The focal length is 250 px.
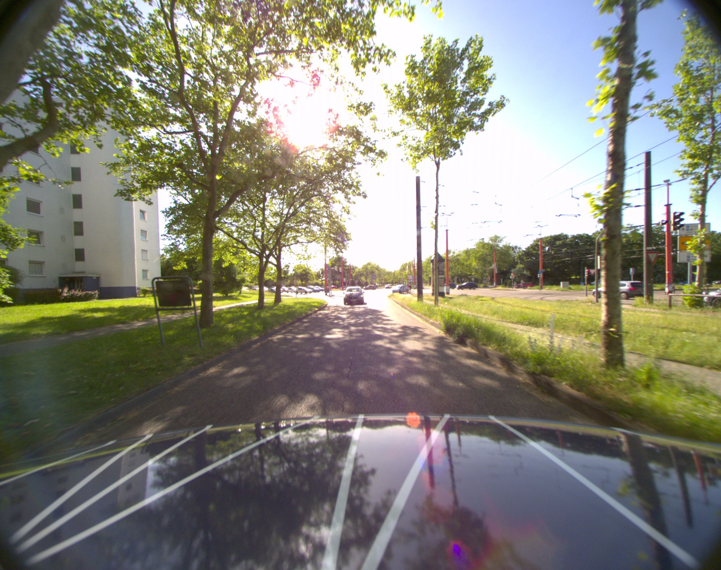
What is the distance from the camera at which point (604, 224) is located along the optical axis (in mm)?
3407

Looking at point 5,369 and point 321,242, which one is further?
point 321,242

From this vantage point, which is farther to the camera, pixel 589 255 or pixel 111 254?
pixel 589 255

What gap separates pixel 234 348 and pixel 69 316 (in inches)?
524

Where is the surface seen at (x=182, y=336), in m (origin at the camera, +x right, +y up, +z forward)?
(-5.70, -1.56, 8.05)

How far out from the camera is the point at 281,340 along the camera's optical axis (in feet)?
26.9

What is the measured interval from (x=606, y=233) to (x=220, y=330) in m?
10.2

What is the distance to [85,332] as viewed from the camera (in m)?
9.68

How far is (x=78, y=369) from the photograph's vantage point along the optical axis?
4.96 meters

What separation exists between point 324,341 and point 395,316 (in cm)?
638

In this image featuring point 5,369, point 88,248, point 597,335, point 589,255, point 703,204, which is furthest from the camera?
point 589,255

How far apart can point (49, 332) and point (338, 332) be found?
34.2 ft

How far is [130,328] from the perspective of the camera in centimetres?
1095

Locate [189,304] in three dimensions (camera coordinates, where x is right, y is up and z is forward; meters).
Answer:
(-3.80, -0.37, 5.57)

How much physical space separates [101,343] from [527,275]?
281ft

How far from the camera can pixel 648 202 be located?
13.7 m

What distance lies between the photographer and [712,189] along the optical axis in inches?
448

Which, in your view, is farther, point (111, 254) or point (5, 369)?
point (111, 254)

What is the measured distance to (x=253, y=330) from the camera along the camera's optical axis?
28.5ft

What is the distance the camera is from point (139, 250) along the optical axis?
34400 millimetres

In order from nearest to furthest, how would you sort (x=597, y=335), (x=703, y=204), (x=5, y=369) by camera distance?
(x=5, y=369) → (x=597, y=335) → (x=703, y=204)

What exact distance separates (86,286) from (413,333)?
33.1m

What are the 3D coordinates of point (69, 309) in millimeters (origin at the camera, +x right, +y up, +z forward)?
(-17523, -1268, 15156)
